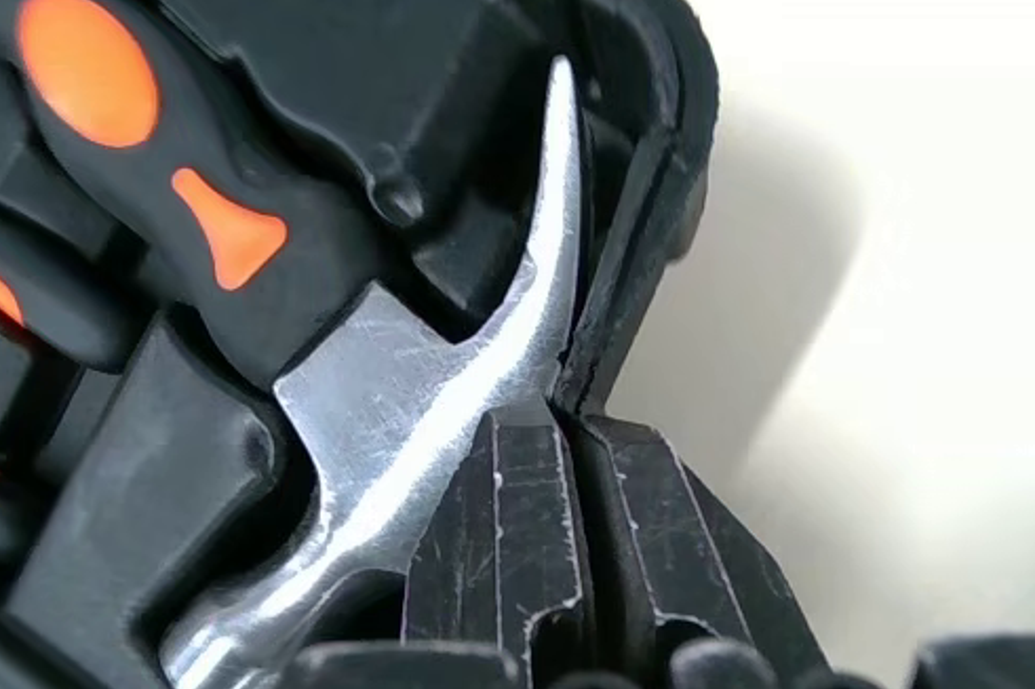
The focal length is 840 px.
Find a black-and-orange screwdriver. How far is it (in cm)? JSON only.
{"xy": [270, 247], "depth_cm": 12.8}
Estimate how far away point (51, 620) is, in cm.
13.4
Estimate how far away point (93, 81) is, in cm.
13.4
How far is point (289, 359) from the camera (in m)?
0.127
